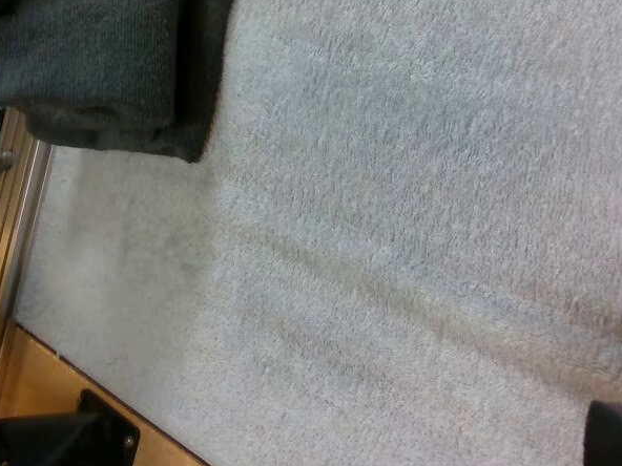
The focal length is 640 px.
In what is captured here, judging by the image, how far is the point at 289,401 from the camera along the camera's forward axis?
386 mm

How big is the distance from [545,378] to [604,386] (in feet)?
0.08

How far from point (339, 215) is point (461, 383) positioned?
116 millimetres

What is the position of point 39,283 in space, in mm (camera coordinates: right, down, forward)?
(-255, 48, 605)

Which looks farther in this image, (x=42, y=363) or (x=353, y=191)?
(x=42, y=363)

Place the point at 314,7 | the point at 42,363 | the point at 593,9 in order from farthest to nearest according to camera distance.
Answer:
the point at 42,363 > the point at 314,7 > the point at 593,9

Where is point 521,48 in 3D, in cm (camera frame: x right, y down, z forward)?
(9.9, -8.6, 30.4)

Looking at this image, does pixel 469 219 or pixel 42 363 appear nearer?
pixel 469 219

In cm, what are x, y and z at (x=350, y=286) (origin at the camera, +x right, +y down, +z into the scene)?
(2.2, 3.0, 36.0)

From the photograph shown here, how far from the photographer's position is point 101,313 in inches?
20.87

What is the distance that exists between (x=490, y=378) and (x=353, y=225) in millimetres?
112

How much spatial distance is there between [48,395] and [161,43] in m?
0.36

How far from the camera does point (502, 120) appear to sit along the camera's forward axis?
1.010 feet

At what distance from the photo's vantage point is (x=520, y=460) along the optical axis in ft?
0.95

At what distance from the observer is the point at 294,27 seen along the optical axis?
1.317ft

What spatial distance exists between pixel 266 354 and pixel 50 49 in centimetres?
26.3

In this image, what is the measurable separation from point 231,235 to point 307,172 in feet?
0.25

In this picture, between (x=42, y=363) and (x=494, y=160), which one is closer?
(x=494, y=160)

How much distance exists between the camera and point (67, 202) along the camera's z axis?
1.885 ft

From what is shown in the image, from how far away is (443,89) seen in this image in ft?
1.08

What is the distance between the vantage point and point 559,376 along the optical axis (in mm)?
281

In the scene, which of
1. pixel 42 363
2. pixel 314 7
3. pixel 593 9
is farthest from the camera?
pixel 42 363

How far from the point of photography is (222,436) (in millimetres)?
423
